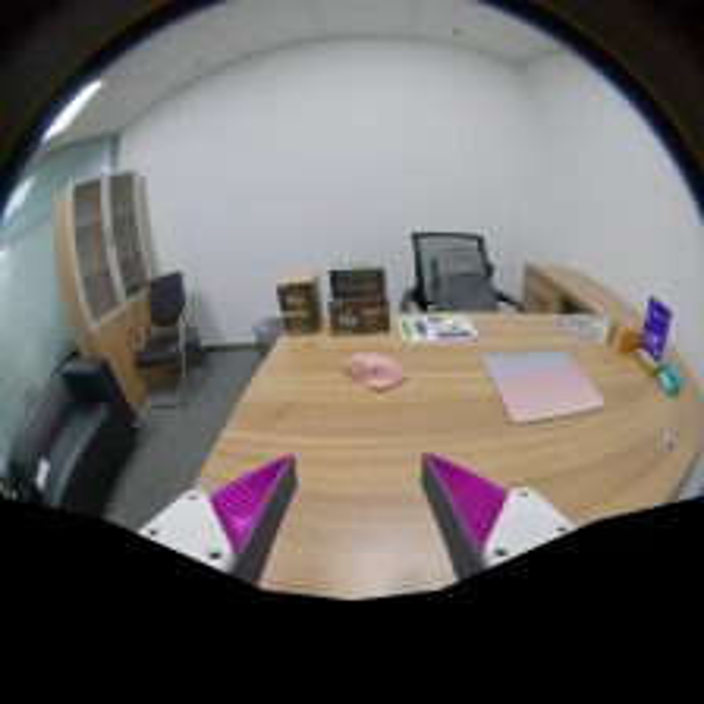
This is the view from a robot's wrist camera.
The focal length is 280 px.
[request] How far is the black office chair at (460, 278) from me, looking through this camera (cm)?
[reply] Somewhere near 126.8cm.
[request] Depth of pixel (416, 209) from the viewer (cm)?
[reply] Around 162.9cm.
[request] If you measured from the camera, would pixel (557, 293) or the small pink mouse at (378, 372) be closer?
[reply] The small pink mouse at (378, 372).
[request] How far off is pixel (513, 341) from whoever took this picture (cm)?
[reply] Roughly 62.2cm.
